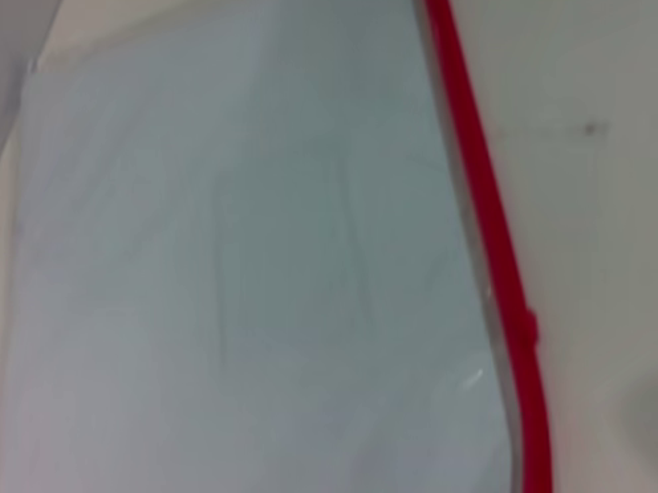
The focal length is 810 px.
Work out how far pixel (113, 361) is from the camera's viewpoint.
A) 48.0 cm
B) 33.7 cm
B
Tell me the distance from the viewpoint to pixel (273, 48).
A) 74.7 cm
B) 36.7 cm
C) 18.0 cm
B
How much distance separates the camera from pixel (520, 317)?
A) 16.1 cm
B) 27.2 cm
B
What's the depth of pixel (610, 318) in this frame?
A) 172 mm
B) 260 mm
B
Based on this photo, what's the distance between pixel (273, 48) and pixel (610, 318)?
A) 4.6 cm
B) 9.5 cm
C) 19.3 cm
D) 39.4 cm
C
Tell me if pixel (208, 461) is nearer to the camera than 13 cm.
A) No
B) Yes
A
